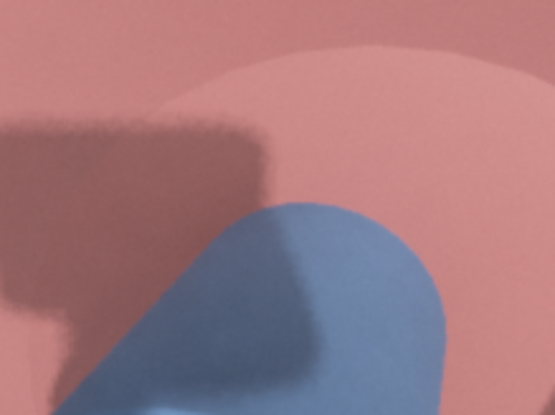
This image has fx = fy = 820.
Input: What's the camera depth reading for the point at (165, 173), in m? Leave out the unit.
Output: 0.145
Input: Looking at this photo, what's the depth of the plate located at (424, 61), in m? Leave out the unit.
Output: 0.129
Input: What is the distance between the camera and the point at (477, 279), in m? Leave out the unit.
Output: 0.137
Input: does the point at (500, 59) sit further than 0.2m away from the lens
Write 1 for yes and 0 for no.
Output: 0
